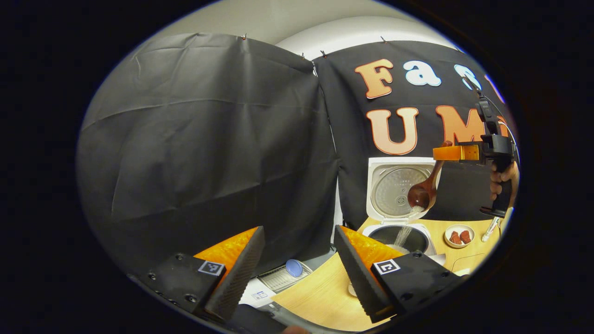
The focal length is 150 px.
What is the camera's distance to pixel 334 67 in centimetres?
92.2

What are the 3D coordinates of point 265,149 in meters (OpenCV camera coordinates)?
(-0.141, -0.094, 0.633)

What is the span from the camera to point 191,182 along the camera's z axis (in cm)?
41.1

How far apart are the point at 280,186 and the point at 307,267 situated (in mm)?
1050

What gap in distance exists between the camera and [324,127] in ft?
3.318

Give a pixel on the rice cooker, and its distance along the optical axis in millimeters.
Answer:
(399, 234), 379 millimeters

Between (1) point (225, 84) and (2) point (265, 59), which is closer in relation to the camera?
(1) point (225, 84)

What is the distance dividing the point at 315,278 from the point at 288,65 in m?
1.328

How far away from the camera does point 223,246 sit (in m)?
0.095

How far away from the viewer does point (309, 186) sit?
90.7cm

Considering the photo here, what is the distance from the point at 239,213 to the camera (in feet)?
1.825

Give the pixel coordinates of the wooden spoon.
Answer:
(423,192)

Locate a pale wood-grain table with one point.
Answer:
(320, 297)

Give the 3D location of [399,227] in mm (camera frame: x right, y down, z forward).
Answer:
(346, 226, 375)

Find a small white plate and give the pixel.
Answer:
(459, 235)

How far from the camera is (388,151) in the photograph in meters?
0.790

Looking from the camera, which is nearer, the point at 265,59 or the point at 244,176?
the point at 244,176

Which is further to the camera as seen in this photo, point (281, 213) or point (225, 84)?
point (281, 213)

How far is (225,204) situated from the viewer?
19.98 inches

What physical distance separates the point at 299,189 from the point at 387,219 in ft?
1.707

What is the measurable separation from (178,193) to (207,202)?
4.52 inches
